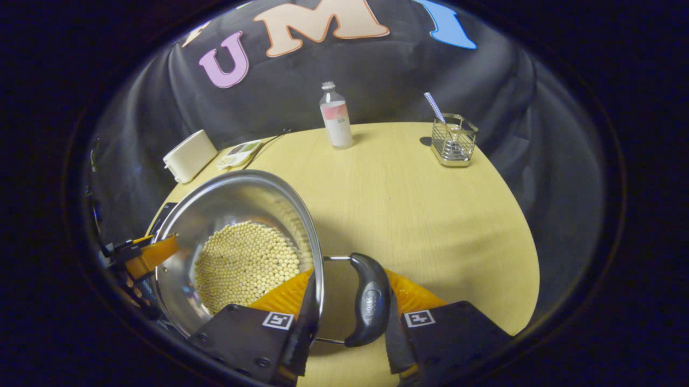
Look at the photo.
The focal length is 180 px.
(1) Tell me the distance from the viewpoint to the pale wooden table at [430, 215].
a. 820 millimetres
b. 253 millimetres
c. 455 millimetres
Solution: b
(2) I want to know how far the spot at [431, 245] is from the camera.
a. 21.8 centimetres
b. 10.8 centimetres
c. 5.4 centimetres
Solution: a
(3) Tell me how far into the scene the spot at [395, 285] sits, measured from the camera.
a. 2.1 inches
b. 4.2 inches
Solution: b
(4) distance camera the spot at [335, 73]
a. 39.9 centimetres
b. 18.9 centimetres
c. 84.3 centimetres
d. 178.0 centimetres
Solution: a
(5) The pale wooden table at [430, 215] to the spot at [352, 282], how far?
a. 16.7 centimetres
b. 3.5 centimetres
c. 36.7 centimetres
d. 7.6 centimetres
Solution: a
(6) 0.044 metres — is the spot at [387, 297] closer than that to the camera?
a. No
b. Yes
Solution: a
